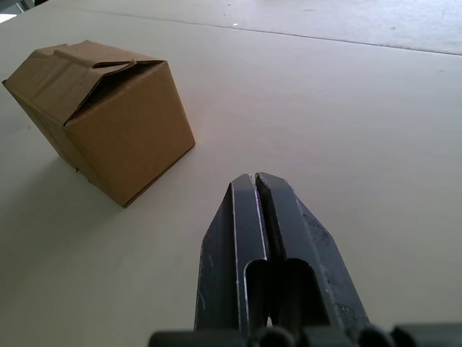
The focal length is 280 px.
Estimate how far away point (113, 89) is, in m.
0.152
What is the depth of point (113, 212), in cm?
17.9
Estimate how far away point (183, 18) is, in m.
0.382
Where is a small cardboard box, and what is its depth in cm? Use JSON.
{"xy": [105, 103], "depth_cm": 14.7}
